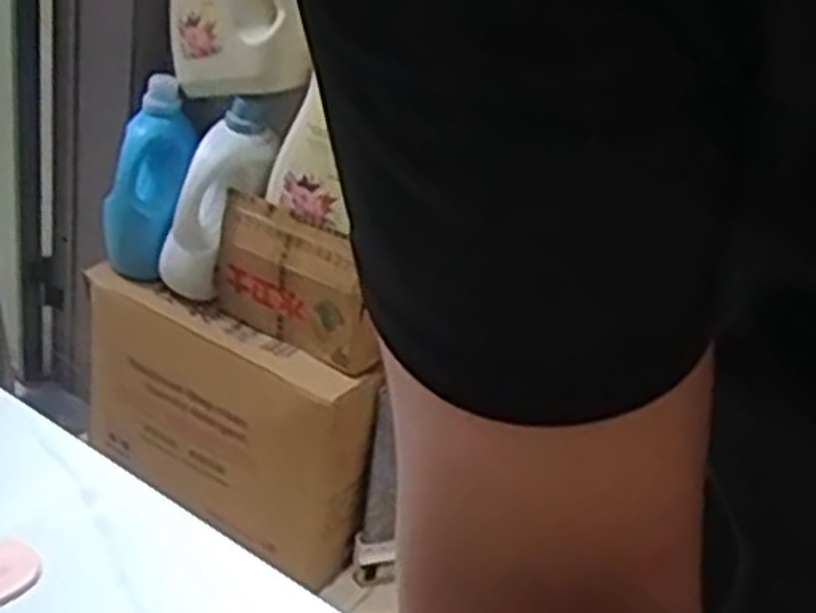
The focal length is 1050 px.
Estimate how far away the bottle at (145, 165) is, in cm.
158.3
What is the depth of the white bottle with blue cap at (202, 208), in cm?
152.1
